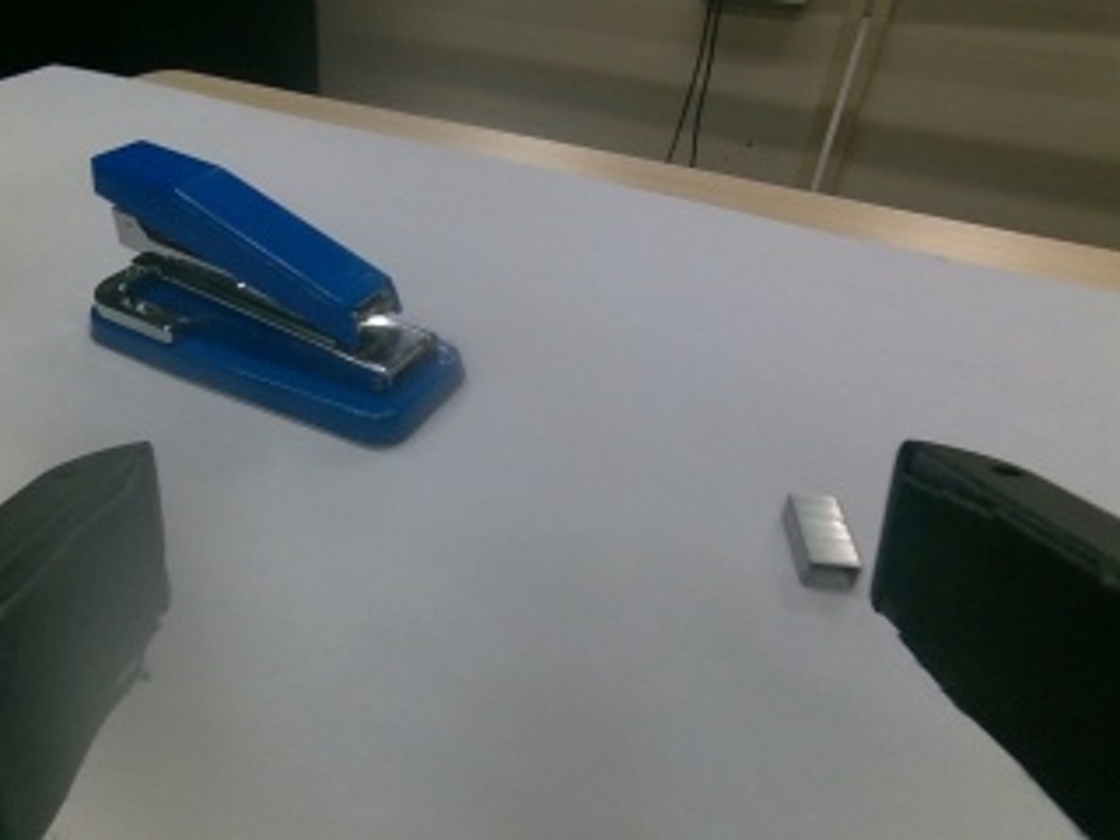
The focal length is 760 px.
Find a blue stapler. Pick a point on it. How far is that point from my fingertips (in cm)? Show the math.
Where the fingertips would meet: pixel (510, 463), depth ≈ 11.2 cm
Blue stapler: pixel (246, 306), depth ≈ 24.4 cm
Forward = object depth − fingertip depth = 24.4 − 11.2 = 13.2 cm
Right of the fingertips ≈ -7.4 cm
Down from the fingertips ≈ -4.3 cm
Total distance = √(forward² + right² + down²) = √(13.2² + (-7.4)² + (-4.3)²) = 15.7 cm
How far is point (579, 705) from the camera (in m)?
0.160
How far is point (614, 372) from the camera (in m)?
0.254
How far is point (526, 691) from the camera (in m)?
0.162
